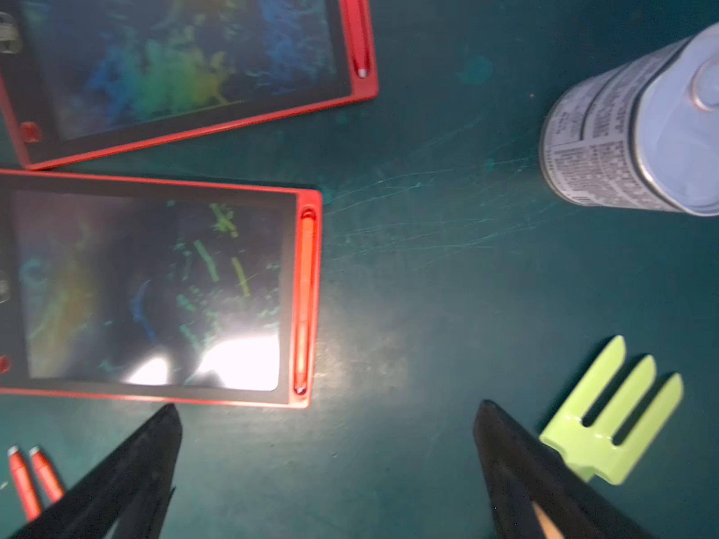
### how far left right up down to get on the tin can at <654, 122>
5.8in right and 3.0in up, roughly.

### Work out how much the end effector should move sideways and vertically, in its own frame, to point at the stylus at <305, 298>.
Move the gripper 0.5in left and 1.2in down.

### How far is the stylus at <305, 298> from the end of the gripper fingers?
That's about 4.5in.

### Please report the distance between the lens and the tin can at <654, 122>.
About 5.3in.

